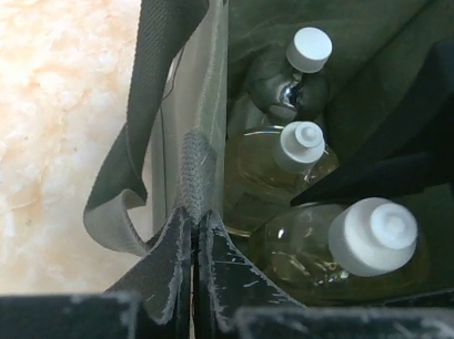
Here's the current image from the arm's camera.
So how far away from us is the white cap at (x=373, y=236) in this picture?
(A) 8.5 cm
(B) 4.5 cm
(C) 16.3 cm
C

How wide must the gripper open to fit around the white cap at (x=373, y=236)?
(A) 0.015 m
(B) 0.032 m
B

